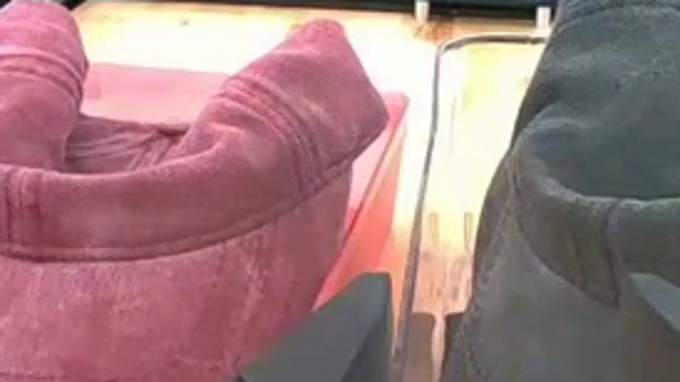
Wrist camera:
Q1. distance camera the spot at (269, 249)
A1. 0.254 metres, roughly.

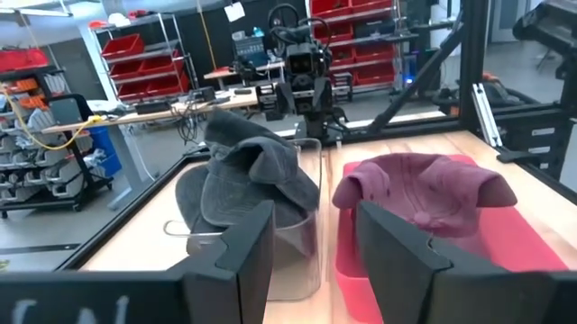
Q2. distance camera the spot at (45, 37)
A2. 3.900 metres, roughly.

